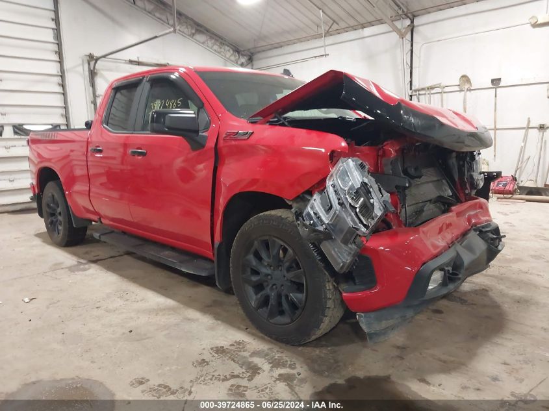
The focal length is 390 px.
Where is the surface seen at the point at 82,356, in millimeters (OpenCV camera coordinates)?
(-1135, 893, 2285)

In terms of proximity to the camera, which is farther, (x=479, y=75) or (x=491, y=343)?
(x=479, y=75)

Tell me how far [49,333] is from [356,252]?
2138 millimetres

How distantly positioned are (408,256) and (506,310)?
4.77ft

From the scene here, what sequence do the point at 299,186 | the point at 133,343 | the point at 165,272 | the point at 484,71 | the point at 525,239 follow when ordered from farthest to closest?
1. the point at 484,71
2. the point at 525,239
3. the point at 165,272
4. the point at 133,343
5. the point at 299,186

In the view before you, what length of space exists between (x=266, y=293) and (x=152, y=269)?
1.87m

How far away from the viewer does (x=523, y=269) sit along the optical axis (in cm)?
356

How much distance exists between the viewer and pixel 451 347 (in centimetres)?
228

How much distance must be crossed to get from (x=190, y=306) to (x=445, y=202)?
1.96m

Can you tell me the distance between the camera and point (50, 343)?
245 centimetres

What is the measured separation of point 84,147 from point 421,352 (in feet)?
11.1

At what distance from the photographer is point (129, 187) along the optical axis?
3184 mm

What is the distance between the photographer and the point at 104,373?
211cm

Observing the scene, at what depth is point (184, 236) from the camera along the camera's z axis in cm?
283

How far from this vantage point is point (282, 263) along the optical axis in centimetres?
221

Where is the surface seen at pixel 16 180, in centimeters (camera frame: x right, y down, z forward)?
(-537, -51, 802)

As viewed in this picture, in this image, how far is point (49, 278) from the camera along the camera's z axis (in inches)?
142

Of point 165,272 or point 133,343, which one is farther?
point 165,272

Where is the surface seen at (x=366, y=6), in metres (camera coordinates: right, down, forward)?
(2.16, -4.66, 9.02)

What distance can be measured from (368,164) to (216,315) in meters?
1.55

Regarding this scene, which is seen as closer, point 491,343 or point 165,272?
point 491,343

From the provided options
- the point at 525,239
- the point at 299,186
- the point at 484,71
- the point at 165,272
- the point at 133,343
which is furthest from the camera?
the point at 484,71

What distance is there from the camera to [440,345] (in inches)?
91.0
